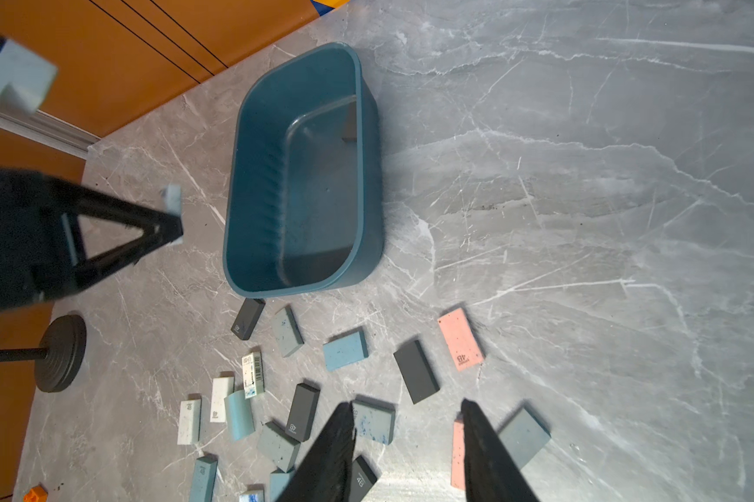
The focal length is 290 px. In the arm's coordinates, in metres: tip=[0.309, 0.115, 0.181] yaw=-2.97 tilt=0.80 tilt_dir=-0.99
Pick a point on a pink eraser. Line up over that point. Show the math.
Pink eraser: at (461, 339)
Where the gripper would land: (484, 367)
Error right in the picture ~ -0.016 m
Error up in the picture ~ 0.022 m
Picture right, in the arm's axes = (cos(yaw), sin(yaw)) = (cos(-2.97), sin(-2.97)) = (-0.985, -0.171)
Picture up, in the arm's axes = (-sin(yaw), cos(yaw)) = (0.171, -0.985)
Move = error right * picture right + error up * picture up = -0.016 * (-0.985, -0.171) + 0.022 * (0.171, -0.985) = (0.020, -0.019) m
New position = tip + move = (0.309, 0.115) + (0.020, -0.019) = (0.329, 0.096) m
Distance to move = sqrt(0.020**2 + (-0.019)**2) = 0.028 m
Lined up before the move (within 0.02 m)? 0.028 >= 0.02, so no
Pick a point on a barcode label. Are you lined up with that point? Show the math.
Barcode label: at (252, 374)
Where the gripper would land: (484, 367)
Error right in the picture ~ -0.247 m
Error up in the picture ~ -0.016 m
Picture right, in the arm's axes = (cos(yaw), sin(yaw)) = (cos(-2.97), sin(-2.97)) = (-0.985, -0.171)
Picture up, in the arm's axes = (-sin(yaw), cos(yaw)) = (0.171, -0.985)
Move = error right * picture right + error up * picture up = -0.247 * (-0.985, -0.171) + (-0.016) * (0.171, -0.985) = (0.241, 0.058) m
New position = tip + move = (0.309, 0.115) + (0.241, 0.058) = (0.550, 0.173) m
Distance to move = sqrt(0.241**2 + 0.058**2) = 0.248 m
Lined up (within 0.02 m)? 0.248 >= 0.02, so no
